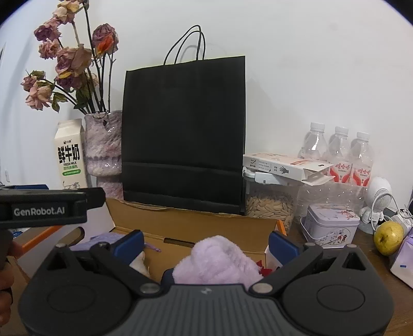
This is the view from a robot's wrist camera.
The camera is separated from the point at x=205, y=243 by 0.160 meters.
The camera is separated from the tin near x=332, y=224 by 0.290 meters.
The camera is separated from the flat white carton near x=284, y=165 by 0.294 meters.
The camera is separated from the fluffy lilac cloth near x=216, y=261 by 0.144 meters.
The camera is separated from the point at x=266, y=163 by 0.323 meters.
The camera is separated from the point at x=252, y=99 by 0.393 meters.
